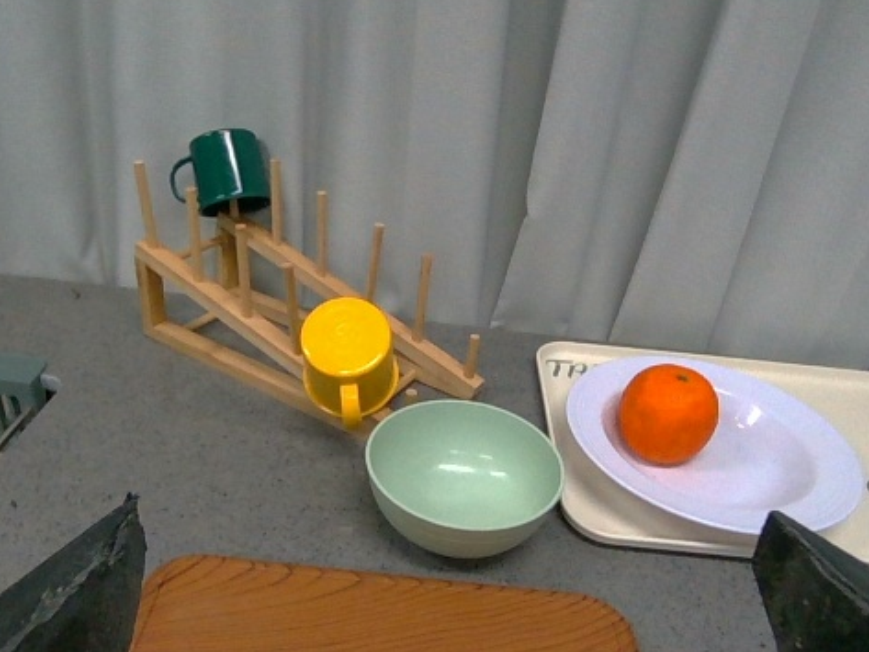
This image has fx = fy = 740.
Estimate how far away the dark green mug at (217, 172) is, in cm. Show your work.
Real size: about 7.1 cm
Endpoints: (213, 131), (222, 210)
Size in pixels = sqrt((222 - 213)^2 + (210 - 131)^2) = 80 px
Depth = focal length * real size / size in pixels = 740 * 7.1 / 80 = 65.7 cm
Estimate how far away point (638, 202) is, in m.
0.70
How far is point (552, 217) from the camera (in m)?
0.70
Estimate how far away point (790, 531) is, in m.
0.09
